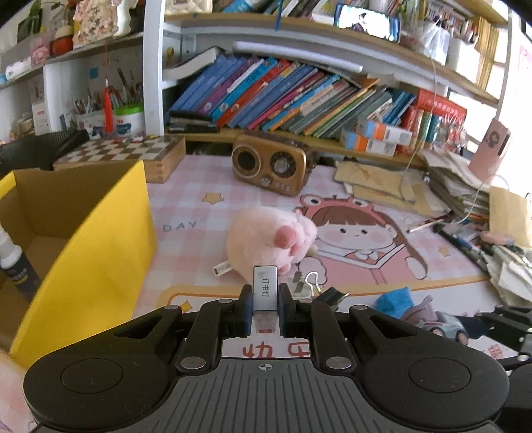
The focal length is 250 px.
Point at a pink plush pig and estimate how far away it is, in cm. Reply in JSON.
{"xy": [265, 235], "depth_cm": 22.7}
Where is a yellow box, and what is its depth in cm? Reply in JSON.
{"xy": [87, 242], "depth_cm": 14.1}
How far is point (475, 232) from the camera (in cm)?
38.8
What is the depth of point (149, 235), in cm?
26.3
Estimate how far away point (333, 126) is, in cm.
58.6
